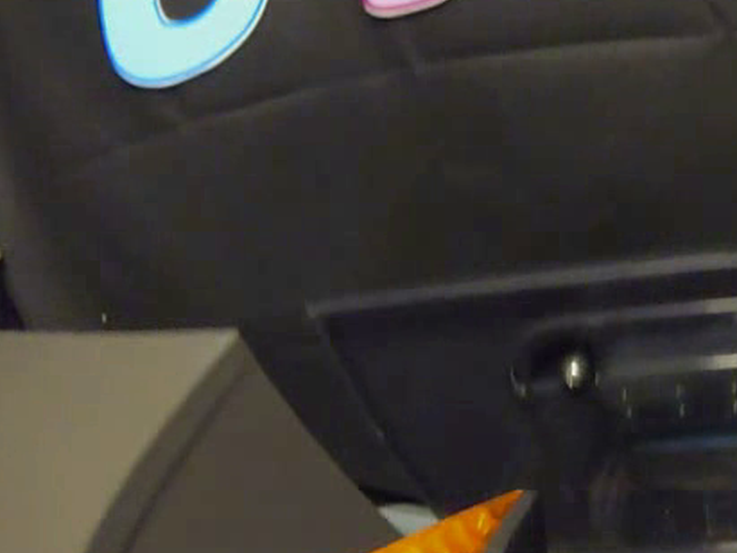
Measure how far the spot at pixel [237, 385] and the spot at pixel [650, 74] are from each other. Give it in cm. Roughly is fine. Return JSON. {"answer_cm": 49}
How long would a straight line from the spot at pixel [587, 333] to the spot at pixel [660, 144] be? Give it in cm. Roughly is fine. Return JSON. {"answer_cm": 43}
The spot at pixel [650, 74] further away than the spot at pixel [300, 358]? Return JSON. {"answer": false}
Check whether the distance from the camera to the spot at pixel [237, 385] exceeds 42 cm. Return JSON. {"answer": false}
